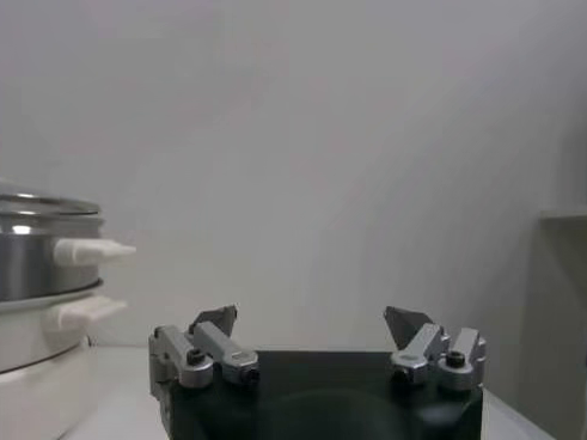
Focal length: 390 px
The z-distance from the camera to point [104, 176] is 0.706 metres.
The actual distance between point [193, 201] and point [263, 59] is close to 0.292 metres.
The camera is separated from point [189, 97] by 0.714 metres.
